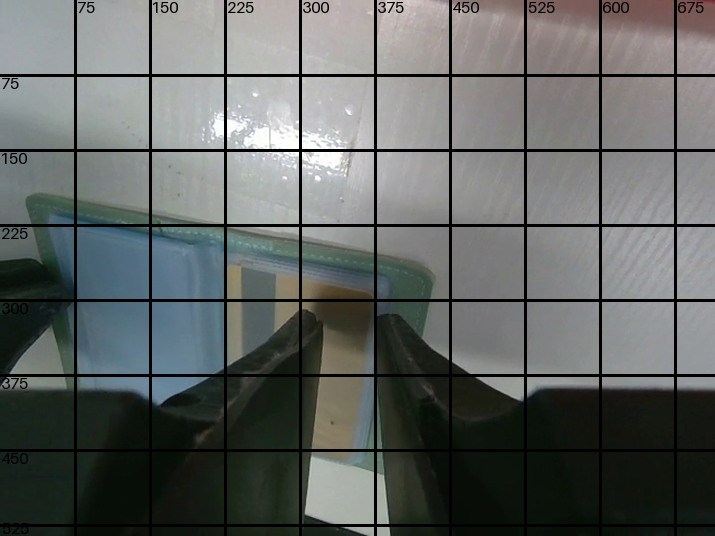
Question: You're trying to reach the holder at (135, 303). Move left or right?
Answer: left

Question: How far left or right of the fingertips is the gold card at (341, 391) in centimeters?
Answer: 0.3 cm to the left

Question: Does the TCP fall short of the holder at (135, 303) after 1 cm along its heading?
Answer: yep

